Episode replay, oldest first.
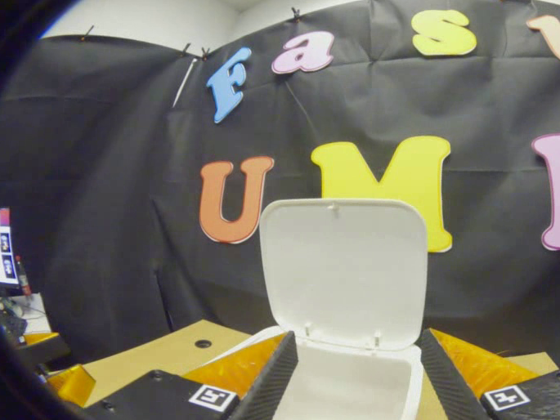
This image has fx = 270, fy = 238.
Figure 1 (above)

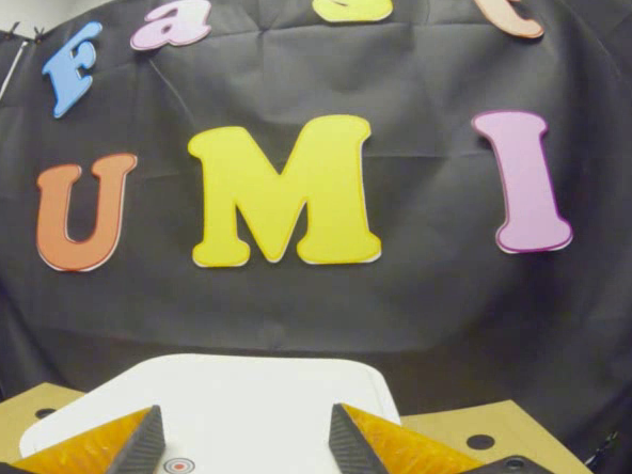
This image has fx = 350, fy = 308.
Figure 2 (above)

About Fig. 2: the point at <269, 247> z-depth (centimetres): 60.2
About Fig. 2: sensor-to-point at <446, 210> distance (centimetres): 56.3
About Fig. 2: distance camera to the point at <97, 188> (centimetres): 63.8
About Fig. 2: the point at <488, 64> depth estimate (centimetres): 56.3
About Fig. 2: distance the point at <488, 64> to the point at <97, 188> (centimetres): 89.9
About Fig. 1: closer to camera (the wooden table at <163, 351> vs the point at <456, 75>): point at <456, 75>
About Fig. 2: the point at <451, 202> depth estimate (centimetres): 56.3
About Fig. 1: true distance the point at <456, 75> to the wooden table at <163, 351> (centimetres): 119.3
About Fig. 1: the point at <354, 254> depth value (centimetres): 25.7
